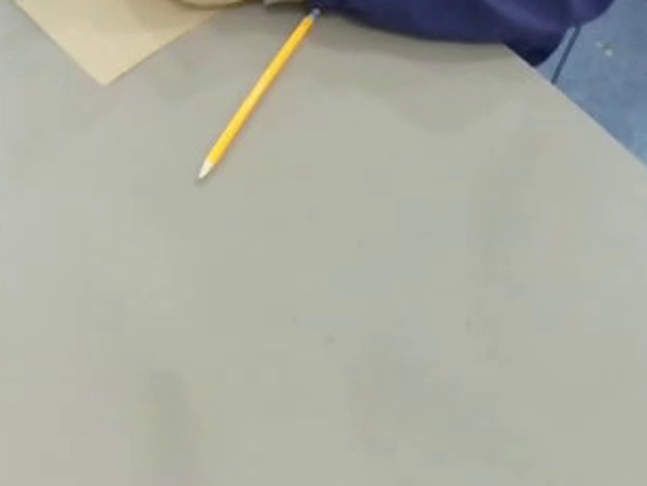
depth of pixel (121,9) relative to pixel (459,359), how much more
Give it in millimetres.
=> 114 mm.
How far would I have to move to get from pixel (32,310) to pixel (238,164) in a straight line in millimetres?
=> 167 mm.
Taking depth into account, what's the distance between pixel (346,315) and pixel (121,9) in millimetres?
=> 309 mm.
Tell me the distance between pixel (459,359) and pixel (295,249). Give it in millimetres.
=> 126 mm.
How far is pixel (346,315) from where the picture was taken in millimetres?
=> 478 mm.
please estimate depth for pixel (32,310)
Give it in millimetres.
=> 466 mm.
